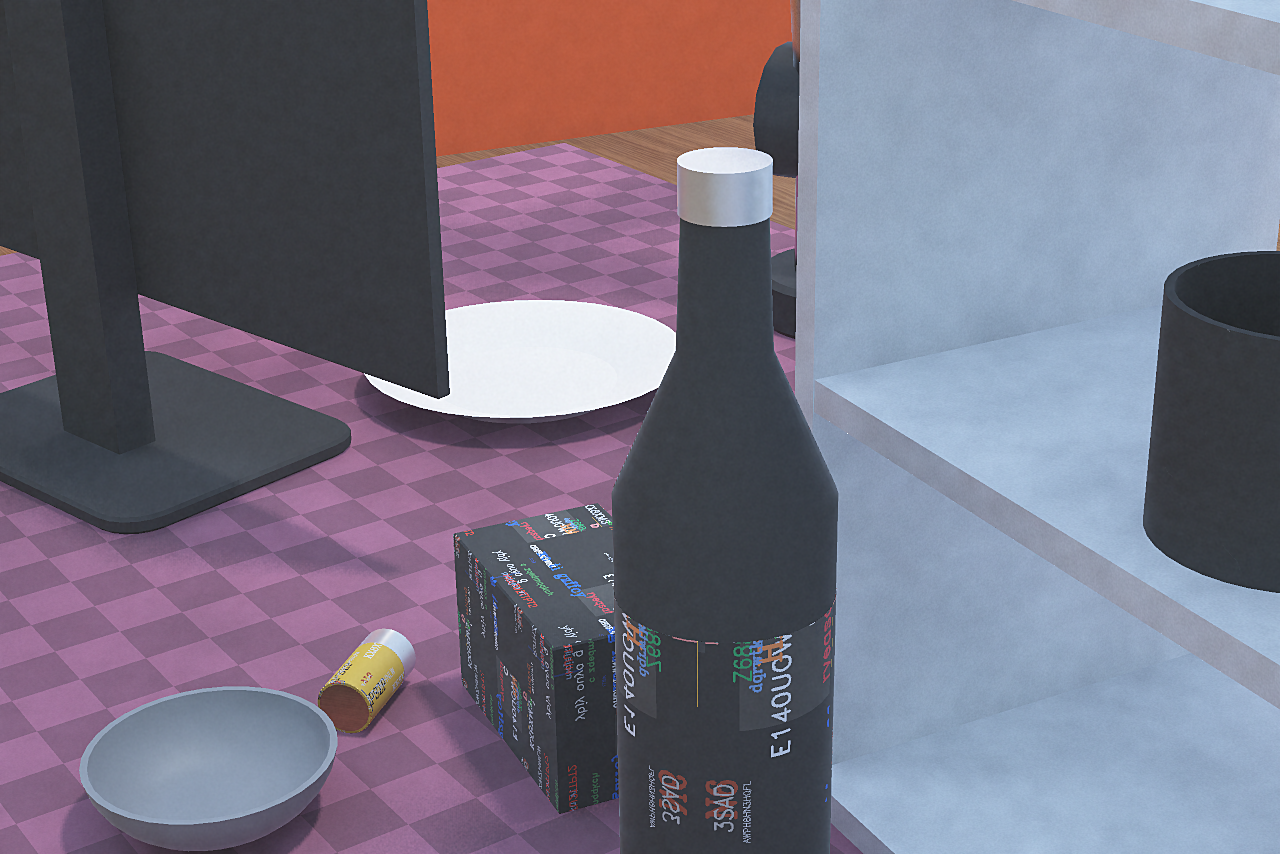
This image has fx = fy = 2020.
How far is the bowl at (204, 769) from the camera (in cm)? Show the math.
Actual size: about 10.1 cm
Edge pixels: (86, 791), (336, 746)
Size in pixels = sqrt((336 - 86)^2 + (791 - 746)^2) = 254 px
Distance = focal length * actual size / size in pixels = 2020 * 10.1 / 254 = 80.3 cm
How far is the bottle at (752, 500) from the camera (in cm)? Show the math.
Actual size: about 7.4 cm
Edge pixels: (612, 500), (837, 500)
Size in pixels = 837 - 612 = 225 px
Distance = focal length * actual size / size in pixels = 2020 * 7.4 / 225 = 66.4 cm
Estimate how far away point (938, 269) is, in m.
0.773
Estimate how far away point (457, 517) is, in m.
1.091
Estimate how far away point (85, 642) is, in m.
0.971
